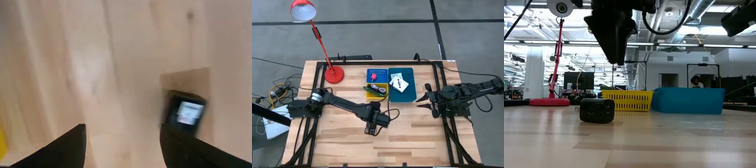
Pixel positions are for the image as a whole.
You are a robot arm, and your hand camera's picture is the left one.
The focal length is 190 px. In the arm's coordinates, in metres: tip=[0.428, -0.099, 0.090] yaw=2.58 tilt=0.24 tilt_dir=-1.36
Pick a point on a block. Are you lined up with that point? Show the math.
Block: pixel (185, 112)
Spot straight below the gripper: (132, 102)
Gap right in the image ≈ 0.047 m
Gap up in the image ≈ -0.001 m
Image right, in the arm's axes = (cos(yaw), sin(yaw)) = (cos(2.58), sin(2.58)) = (-0.846, 0.533)
Image up, in the arm's axes = (-sin(yaw), cos(yaw)) = (-0.533, -0.846)
Move = gap right × image right + gap up × image up = 0.047 × (-0.846, 0.533) + (-0.001) × (-0.533, -0.846) = (-0.039, 0.026) m
New position = tip + move = (0.428, -0.099) + (-0.039, 0.026) = (0.389, -0.073) m
Distance to move = √((-0.039)² + 0.026²) = 0.047 m
Lined up (within 0.02 m)? 0.047 ≥ 0.02, so no
